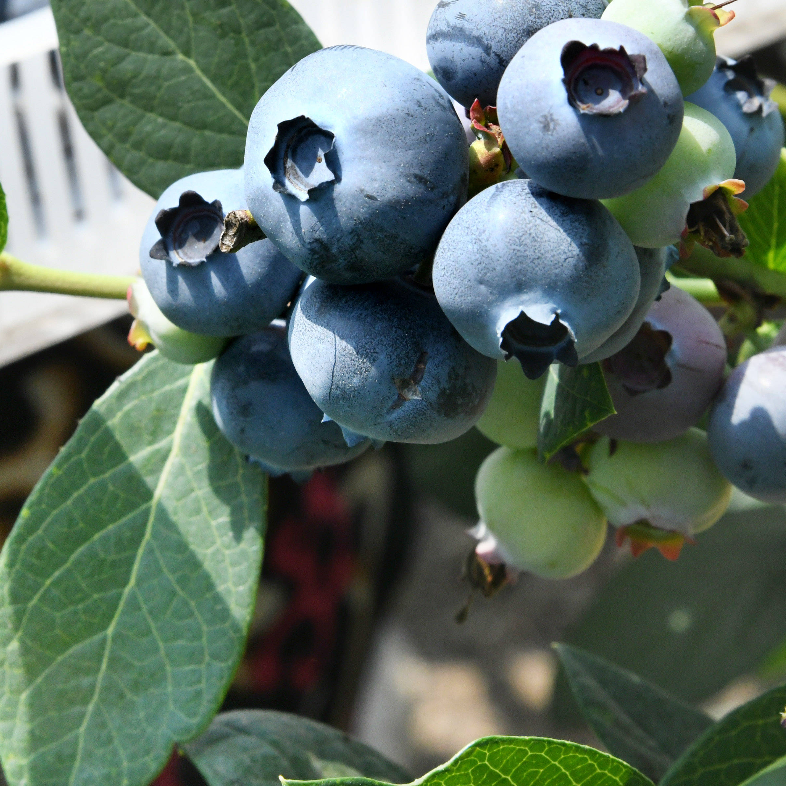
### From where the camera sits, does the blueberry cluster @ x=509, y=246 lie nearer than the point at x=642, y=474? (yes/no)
yes

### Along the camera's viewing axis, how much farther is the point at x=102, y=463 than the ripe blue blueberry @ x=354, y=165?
3.9 centimeters

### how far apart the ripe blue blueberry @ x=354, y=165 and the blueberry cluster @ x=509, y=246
1.3 centimeters

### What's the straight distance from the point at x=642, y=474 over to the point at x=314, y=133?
5.4 centimeters

